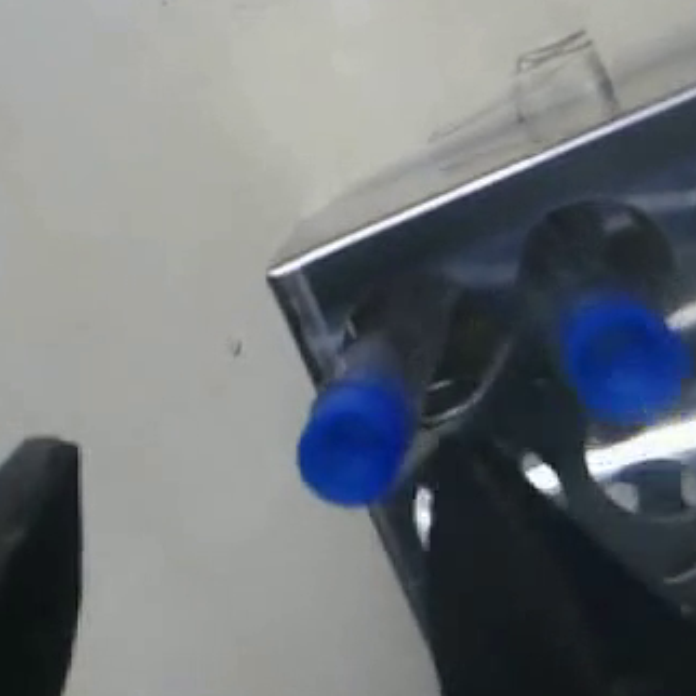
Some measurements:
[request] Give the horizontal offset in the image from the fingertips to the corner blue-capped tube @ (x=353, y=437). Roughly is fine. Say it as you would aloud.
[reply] Right one centimetre
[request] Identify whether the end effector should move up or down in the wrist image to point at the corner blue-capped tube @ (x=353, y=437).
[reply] Up
